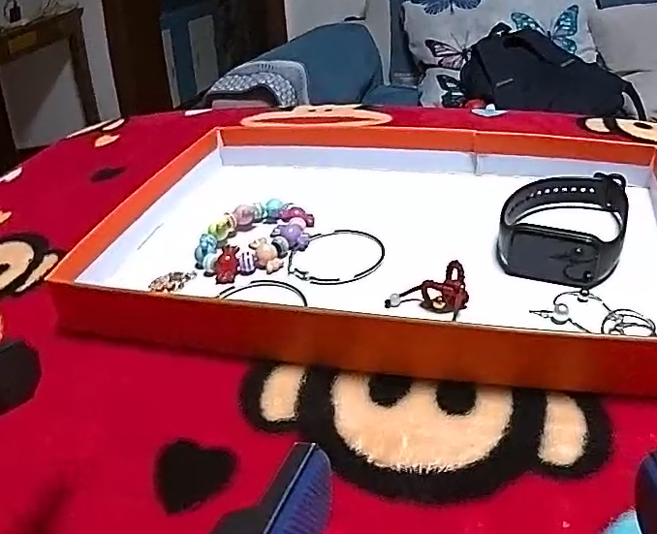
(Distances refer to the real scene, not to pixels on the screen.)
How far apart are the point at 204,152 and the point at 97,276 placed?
13.1 centimetres

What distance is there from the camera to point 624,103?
1.34 m

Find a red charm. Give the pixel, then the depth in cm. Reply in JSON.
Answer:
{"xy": [444, 294], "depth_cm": 25.0}

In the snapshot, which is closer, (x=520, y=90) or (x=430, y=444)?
(x=430, y=444)

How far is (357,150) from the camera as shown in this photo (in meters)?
0.38

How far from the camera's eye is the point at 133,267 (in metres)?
0.32

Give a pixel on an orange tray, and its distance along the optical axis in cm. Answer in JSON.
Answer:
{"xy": [380, 350], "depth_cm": 21.9}

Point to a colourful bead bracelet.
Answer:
[255, 233]

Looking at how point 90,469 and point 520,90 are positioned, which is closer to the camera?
point 90,469

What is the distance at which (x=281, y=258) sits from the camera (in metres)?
0.31

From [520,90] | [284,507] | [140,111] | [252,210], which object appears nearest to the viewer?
[284,507]

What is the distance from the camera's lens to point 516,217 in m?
0.31

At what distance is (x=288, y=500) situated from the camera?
0.10 m

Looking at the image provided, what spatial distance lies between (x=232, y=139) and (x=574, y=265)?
256mm

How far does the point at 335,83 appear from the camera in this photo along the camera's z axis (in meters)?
1.58

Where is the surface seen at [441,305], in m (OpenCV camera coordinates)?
(0.049, 0.017, 0.254)

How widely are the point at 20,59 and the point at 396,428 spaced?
300.9 cm

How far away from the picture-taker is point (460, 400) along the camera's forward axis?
213 millimetres

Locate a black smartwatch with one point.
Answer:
[565,229]

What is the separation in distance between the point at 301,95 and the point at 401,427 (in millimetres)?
1287

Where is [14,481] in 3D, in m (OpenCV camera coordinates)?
(-0.130, 0.079, 0.203)
